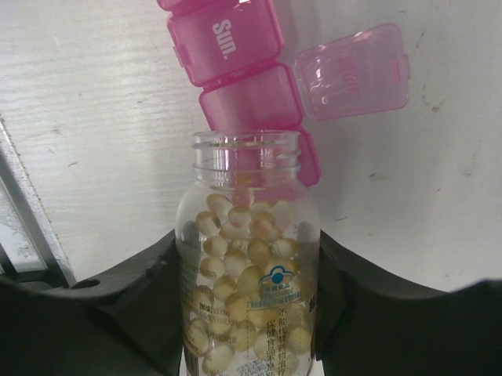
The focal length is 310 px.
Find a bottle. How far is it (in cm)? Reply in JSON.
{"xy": [248, 227], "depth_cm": 9.0}
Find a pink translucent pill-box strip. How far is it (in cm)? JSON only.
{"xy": [229, 42], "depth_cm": 11.2}
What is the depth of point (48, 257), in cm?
18.8
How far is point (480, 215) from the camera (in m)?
0.170
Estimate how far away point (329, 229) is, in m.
0.175
